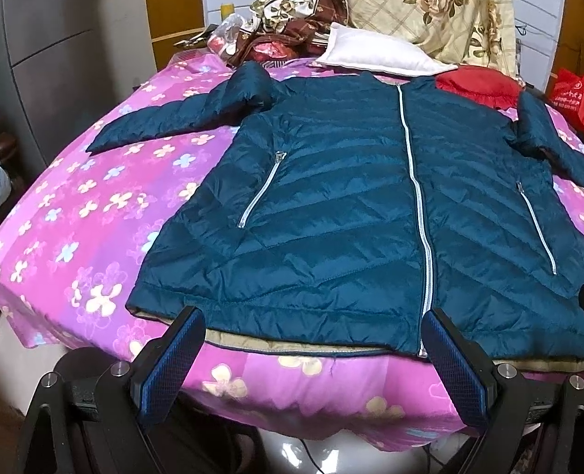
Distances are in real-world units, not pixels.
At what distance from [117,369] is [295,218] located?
0.711 feet

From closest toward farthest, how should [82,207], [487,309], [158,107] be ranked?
1. [487,309]
2. [82,207]
3. [158,107]

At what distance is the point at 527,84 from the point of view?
88.4cm

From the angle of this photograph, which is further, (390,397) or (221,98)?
(221,98)

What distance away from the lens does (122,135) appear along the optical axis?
0.47 metres

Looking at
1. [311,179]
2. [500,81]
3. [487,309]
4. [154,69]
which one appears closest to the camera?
[487,309]

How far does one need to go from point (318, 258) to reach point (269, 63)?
0.91m

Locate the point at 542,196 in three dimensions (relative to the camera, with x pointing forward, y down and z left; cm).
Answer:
(28.9, -5.9, -35.8)

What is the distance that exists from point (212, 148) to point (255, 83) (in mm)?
132

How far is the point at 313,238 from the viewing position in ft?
0.82

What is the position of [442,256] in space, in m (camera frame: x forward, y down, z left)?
(0.223, 0.017, -0.130)

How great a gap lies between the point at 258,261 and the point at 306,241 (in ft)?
0.15

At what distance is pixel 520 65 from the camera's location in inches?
33.62

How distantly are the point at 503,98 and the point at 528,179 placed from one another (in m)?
0.51

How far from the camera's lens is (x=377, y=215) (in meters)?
0.26

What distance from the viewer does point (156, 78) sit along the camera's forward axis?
73.1 centimetres

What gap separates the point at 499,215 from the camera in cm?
25.8

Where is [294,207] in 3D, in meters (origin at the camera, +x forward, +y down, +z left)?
(0.285, -0.030, -0.002)

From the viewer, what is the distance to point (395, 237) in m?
0.24

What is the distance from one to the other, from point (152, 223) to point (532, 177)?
55.1 cm

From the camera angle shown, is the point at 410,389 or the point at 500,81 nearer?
the point at 410,389

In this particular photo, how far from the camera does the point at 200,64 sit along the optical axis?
826 millimetres
